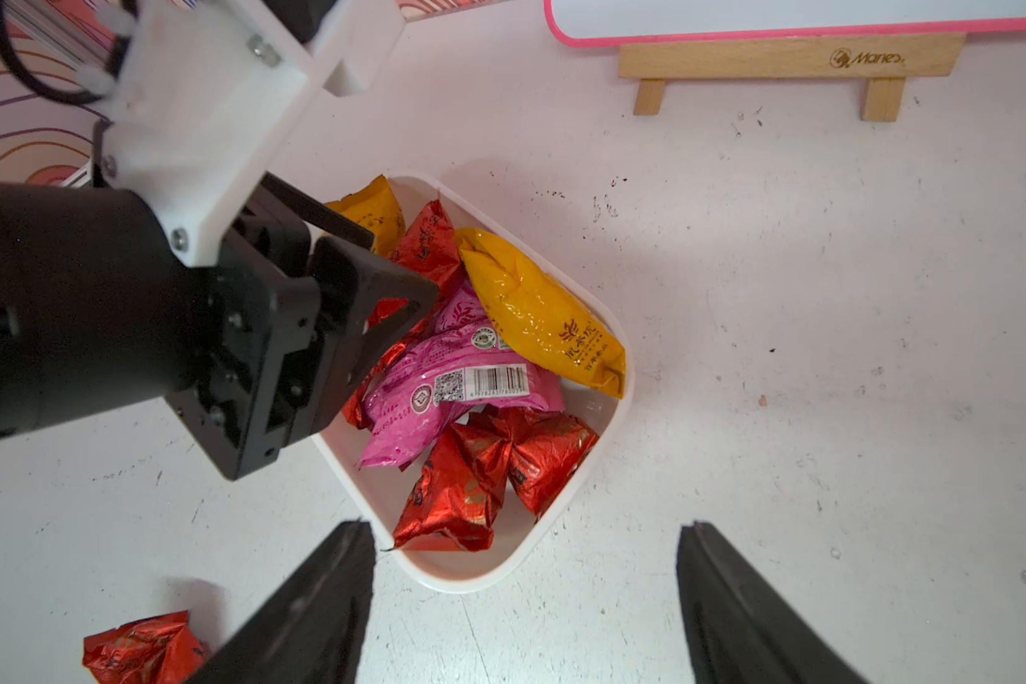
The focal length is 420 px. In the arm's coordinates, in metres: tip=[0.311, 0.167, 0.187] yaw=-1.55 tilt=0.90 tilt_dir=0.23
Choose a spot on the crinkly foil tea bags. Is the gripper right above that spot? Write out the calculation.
Crinkly foil tea bags: pixel (473, 381)
Where the gripper would land: (612, 523)
Gap right in the picture ≈ -0.064 m
Gap up in the picture ≈ 0.066 m
Picture right, in the arm's axes = (cos(yaw), sin(yaw)) = (cos(-1.55), sin(-1.55)) = (0.021, -1.000)
Picture up, in the arm's axes = (-sin(yaw), cos(yaw)) = (1.000, 0.021)
Move = gap right * picture right + gap up * picture up = -0.064 * (0.021, -1.000) + 0.066 * (1.000, 0.021) = (0.065, 0.065) m
New position = tip + move = (0.311, 0.167) + (0.065, 0.065) = (0.376, 0.232) m
Distance to move = sqrt(0.065^2 + 0.065^2) = 0.092 m
Lined up (within 0.02 m)? 0.092 >= 0.02, so no
